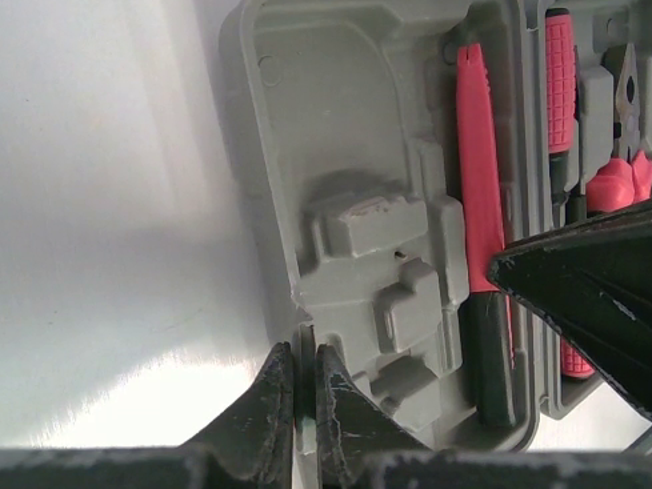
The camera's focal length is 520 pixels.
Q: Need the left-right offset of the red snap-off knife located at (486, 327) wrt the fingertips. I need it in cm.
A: 7.6 cm right.
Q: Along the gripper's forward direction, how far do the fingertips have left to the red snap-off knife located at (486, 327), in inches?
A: 1.9 in.
